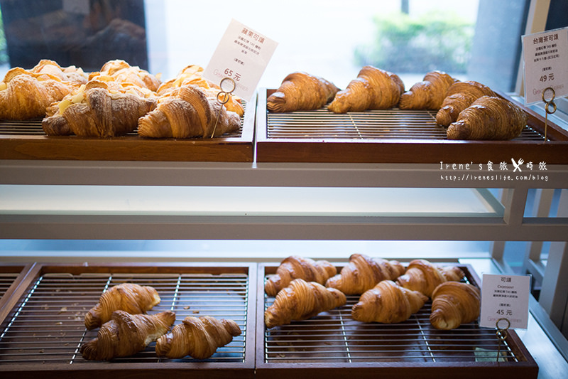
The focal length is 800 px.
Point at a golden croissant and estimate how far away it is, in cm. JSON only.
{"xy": [97, 113], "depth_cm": 97.3}
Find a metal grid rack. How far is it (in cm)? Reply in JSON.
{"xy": [364, 126], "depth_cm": 106.5}
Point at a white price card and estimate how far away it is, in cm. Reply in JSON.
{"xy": [241, 58], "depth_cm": 99.4}
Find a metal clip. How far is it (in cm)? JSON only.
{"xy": [224, 97], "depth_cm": 101.0}
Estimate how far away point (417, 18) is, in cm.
140.6
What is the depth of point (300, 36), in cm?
142.2
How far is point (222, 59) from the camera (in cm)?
99.5
